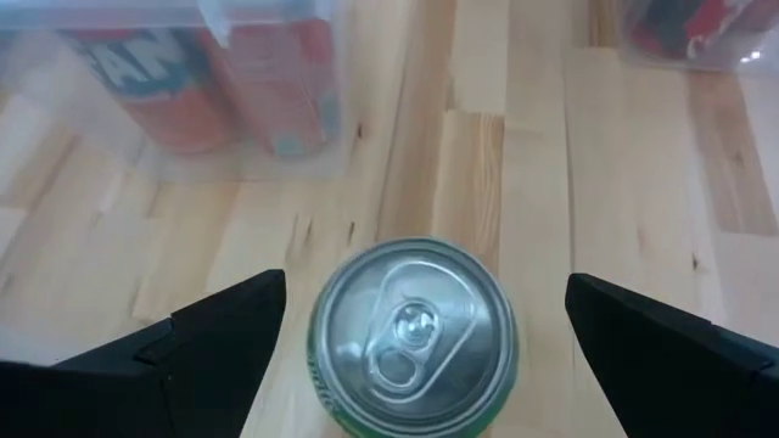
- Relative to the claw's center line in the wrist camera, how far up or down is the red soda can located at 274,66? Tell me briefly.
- Roughly 62 mm up.
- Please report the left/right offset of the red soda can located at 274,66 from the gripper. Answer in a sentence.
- My estimate is 67 mm left.
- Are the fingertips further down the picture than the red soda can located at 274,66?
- Yes.
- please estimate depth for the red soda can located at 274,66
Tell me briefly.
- Roughly 187 mm.
